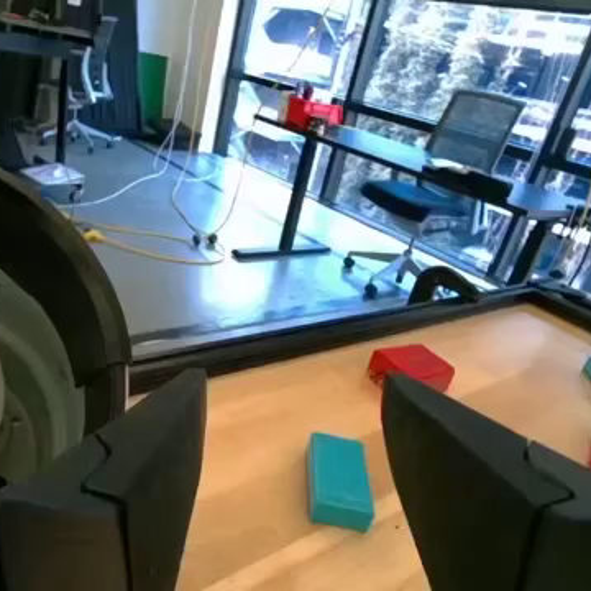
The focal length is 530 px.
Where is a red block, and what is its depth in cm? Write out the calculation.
Position in the image: (411, 360)
Edges: (370, 362), (453, 370)
Span in the image = √((453 − 370)² + (370 − 362)²) = 83 px
Actual span ≈ 7.0 cm
Distance = focal length × actual span / span in the image = 530 × 7.0 / 83 = 44.7 cm
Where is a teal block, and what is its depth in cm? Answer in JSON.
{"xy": [339, 478], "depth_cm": 31.3}
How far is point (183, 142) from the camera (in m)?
5.32
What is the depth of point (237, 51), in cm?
508.2
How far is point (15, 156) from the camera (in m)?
3.18
